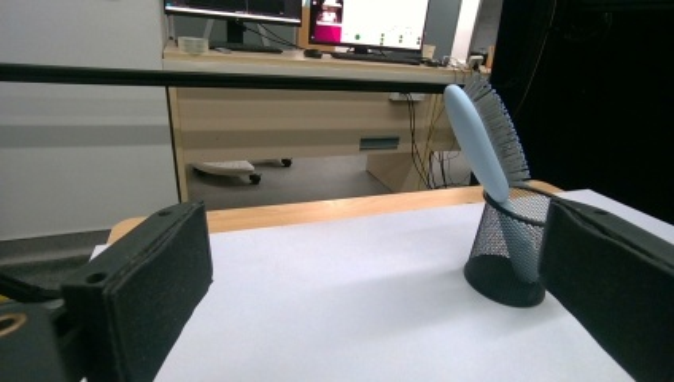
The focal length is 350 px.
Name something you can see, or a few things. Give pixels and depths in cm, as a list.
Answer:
- wooden desk (318, 104): 147.7 cm
- brush (485, 136): 27.9 cm
- cup (509, 247): 32.5 cm

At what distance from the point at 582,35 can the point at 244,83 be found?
4.239 feet

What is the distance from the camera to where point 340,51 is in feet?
5.724

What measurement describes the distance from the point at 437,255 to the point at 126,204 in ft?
4.300

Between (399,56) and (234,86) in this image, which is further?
(399,56)

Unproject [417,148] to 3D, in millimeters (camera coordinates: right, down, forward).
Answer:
(406, -216, 1760)

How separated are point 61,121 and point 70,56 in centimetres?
21.6

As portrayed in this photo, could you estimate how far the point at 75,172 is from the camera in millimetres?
1217

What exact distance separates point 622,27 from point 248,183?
71.09 inches

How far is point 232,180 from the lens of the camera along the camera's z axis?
6.623 ft

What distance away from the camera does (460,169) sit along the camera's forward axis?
6.479 feet

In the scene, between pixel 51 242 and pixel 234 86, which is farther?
pixel 51 242

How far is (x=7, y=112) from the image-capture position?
3.538 feet

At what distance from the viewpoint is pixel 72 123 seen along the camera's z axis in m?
1.153

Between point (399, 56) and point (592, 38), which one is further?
point (399, 56)

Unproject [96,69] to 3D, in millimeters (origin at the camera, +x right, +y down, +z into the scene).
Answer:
(-625, -316, 886)

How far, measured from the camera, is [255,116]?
1404 millimetres

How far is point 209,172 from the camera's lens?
1.955m
